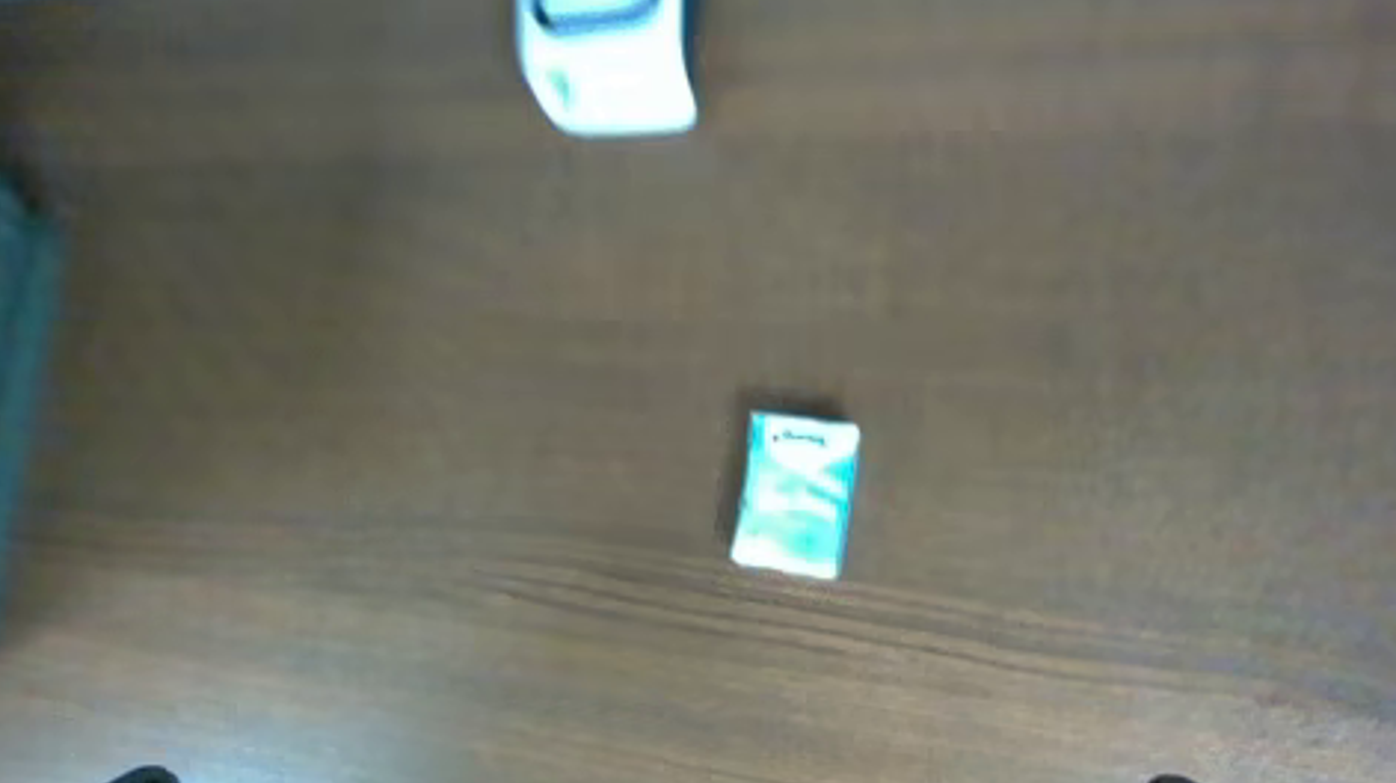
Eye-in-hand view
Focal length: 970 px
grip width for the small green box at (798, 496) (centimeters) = 6
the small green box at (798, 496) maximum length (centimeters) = 8
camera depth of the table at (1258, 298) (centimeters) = 45
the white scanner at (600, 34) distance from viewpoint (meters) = 0.50
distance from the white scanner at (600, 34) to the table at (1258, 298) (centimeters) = 35
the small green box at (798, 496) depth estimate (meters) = 0.47
